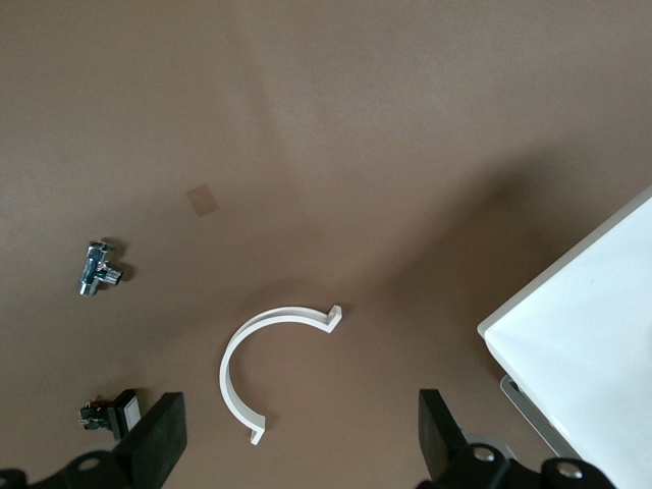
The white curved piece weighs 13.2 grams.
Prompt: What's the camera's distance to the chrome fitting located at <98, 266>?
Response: 40.5 cm.

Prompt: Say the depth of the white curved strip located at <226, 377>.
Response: 45.6 cm.

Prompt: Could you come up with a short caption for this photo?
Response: A few scattered parts on a brown surface, seen from a gripper's viewpoint.

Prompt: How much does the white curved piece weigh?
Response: The white curved piece weighs 13.2 grams.

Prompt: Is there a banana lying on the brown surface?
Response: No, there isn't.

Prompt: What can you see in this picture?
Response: A brown surface holds a white curved piece, a small shiny metal fitting and a small black part, with a large white object at the right and black gripper fingers along the bottom edge.

